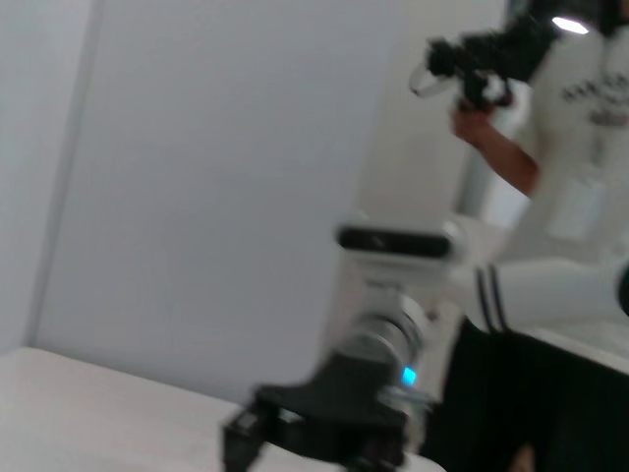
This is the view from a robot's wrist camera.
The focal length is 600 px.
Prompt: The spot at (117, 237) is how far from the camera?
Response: approximately 81.0 centimetres

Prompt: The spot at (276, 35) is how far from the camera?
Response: approximately 80.7 centimetres

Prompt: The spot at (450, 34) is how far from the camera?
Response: approximately 170.3 centimetres

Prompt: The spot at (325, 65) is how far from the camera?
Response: approximately 81.2 centimetres

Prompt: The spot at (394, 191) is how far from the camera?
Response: approximately 173.7 centimetres

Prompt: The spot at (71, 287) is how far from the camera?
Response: approximately 81.0 centimetres

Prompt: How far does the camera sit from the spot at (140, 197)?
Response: approximately 80.9 centimetres

